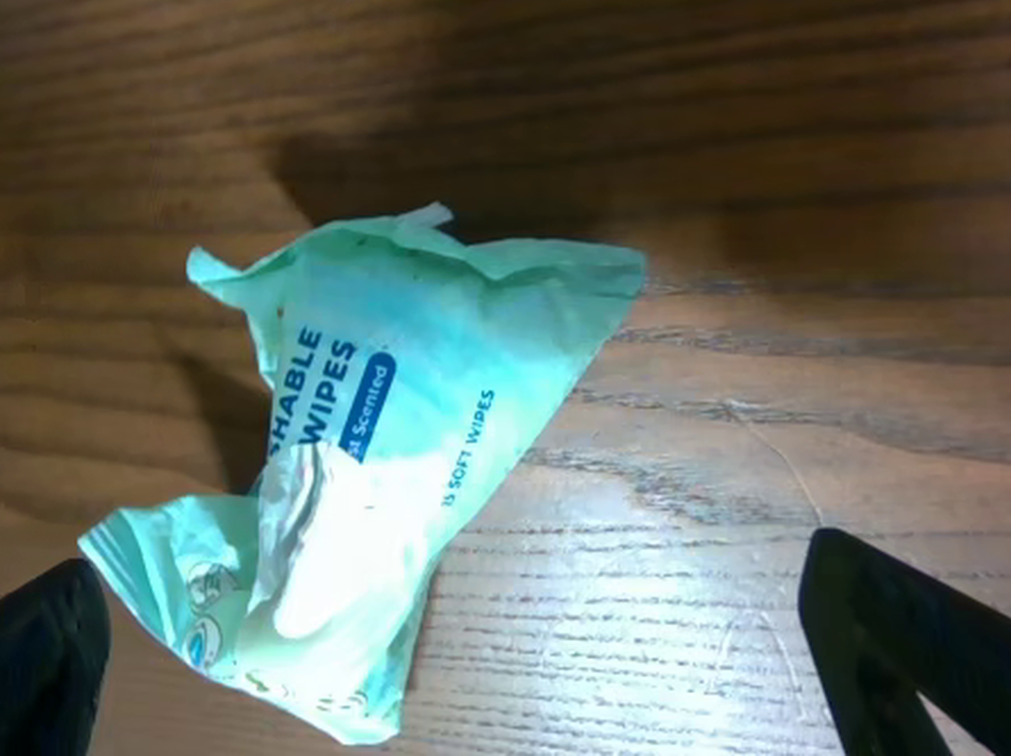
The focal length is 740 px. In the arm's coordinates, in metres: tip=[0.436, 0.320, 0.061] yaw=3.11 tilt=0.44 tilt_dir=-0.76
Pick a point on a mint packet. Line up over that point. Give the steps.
Mint packet: pixel (428, 334)
Going straight down, the gripper lands at: (540, 466)
Gap right in the picture ~ -0.011 m
Gap up in the picture ~ 0.033 m
Picture right, in the arm's axes = (cos(yaw), sin(yaw)) = (cos(3.11), sin(3.11)) = (-1.000, 0.032)
Picture up, in the arm's axes = (-sin(yaw), cos(yaw)) = (-0.032, -1.000)
Move = gap right * picture right + gap up * picture up = -0.011 * (-1.000, 0.032) + 0.033 * (-0.032, -1.000) = (0.010, -0.033) m
New position = tip + move = (0.436, 0.320) + (0.010, -0.033) = (0.446, 0.287) m
Length of the move = sqrt(0.010**2 + (-0.033)**2) = 0.034 m
Lined up before moving (within 0.02 m)? 0.034 >= 0.02, so no
